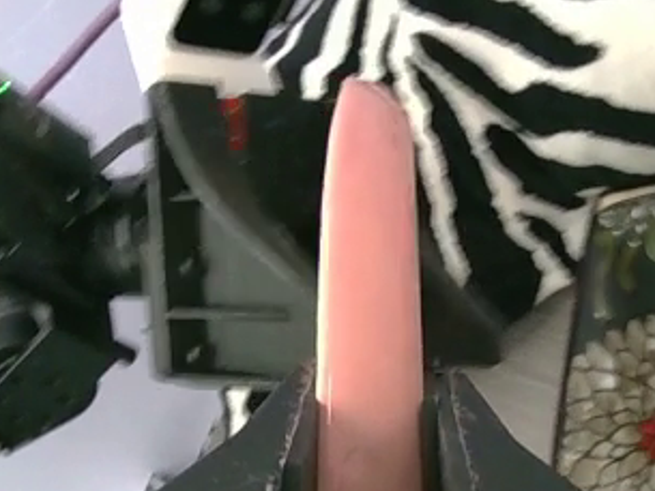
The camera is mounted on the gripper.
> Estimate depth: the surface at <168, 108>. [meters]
0.275 meters
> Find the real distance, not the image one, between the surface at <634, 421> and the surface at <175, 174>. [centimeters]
30.5 centimeters
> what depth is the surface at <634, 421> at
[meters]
0.452 meters
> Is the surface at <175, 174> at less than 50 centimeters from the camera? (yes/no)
Yes
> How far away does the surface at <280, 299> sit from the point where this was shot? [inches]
10.2 inches
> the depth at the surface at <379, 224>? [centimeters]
13.2 centimeters
